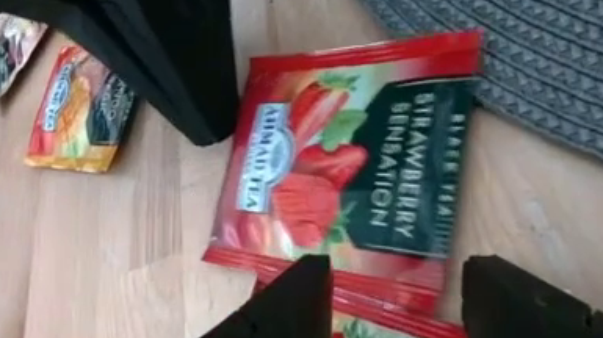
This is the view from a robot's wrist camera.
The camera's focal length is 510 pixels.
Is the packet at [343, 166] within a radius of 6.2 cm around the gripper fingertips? Yes
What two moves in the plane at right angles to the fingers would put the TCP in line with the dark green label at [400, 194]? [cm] Go 0.2 cm to the right and 0.9 cm up.
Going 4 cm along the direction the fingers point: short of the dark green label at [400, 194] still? No
